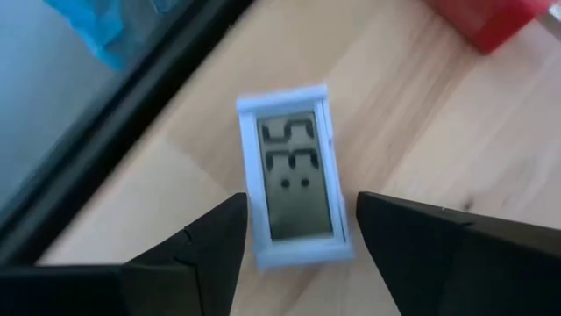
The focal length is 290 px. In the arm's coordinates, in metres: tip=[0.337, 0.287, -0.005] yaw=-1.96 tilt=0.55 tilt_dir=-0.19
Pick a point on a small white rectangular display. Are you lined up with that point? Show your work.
Small white rectangular display: at (296, 186)
Spot straight below the gripper: (307, 205)
Offset right in the image ≈ -0.004 m
Offset up in the image ≈ 0.007 m
Image right, in the arm's axes = (cos(yaw), sin(yaw)) = (cos(-1.96), sin(-1.96)) = (-0.379, -0.925)
Image up, in the arm's axes = (-sin(yaw), cos(yaw)) = (0.925, -0.379)
Move = offset right × image right + offset up × image up = -0.004 × (-0.379, -0.925) + 0.007 × (0.925, -0.379) = (0.008, 0.001) m
Goal = tip + move = (0.337, 0.287) + (0.008, 0.001) = (0.345, 0.288) m
Distance to move = √(0.008² + 0.001²) = 0.008 m
Lined up (within 0.02 m)? 0.008 < 0.02, so yes
